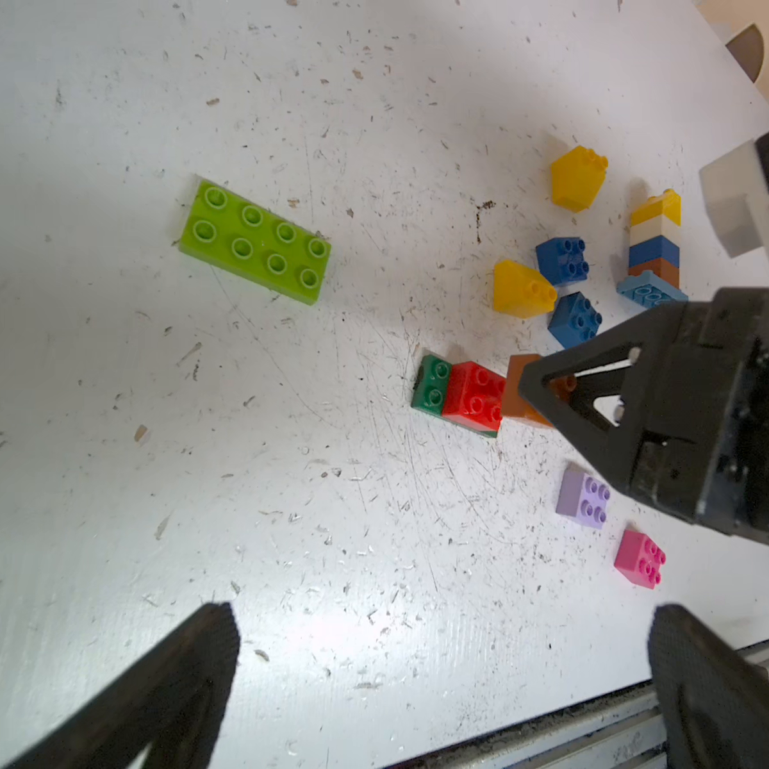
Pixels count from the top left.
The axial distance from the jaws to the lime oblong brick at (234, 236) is 14.5 cm.
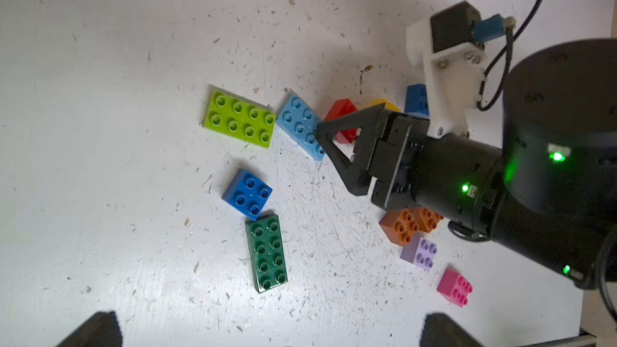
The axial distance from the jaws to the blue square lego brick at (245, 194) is 16.8 cm.
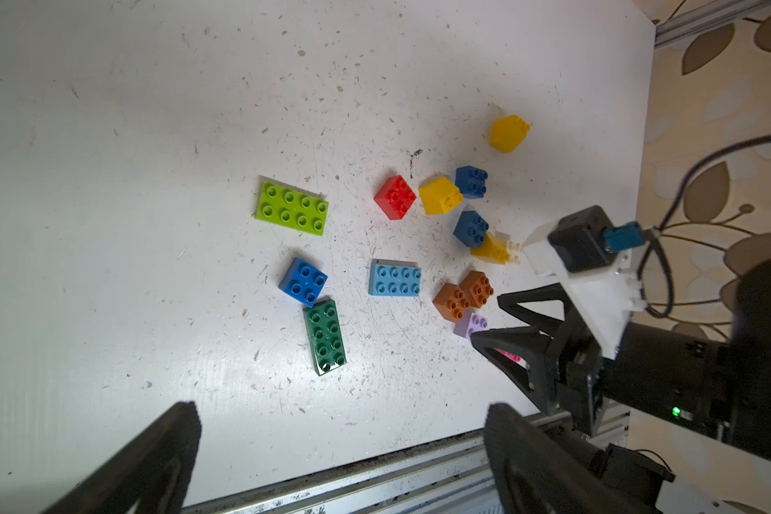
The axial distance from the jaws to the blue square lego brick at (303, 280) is 16.6 cm.
